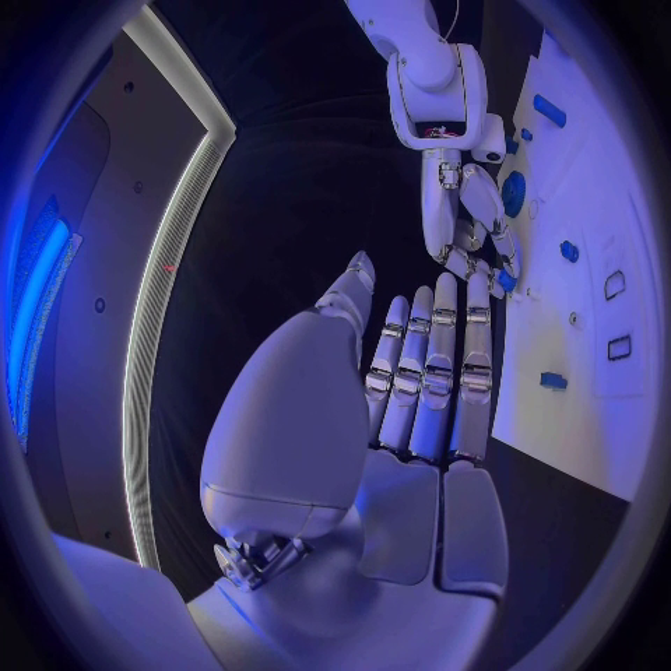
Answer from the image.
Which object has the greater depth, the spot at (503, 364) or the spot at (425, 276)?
spot at (425, 276)
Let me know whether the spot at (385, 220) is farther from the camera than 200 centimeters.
No.
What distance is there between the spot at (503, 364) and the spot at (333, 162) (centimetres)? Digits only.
90.7
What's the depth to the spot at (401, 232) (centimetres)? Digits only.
60.3
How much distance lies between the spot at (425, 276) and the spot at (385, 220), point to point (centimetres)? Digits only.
22.2
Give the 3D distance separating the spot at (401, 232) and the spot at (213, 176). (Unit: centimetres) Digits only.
144.8
